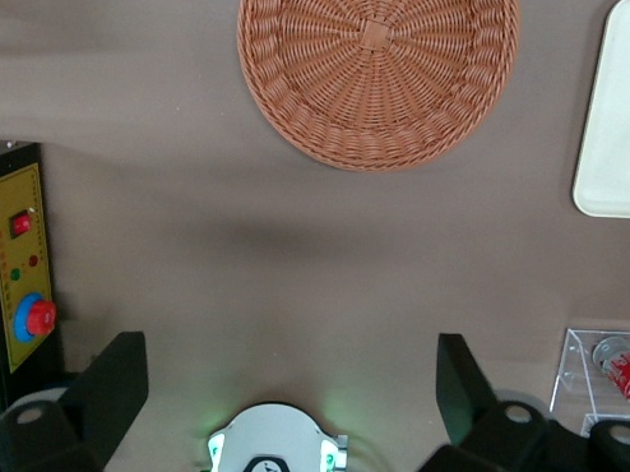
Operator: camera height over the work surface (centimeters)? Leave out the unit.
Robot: 59.3
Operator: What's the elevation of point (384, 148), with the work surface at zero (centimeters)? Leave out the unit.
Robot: 3.3
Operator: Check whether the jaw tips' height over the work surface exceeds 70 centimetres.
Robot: No.
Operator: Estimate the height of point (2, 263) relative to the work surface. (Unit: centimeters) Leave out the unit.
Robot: 9.9
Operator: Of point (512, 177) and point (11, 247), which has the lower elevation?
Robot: point (512, 177)
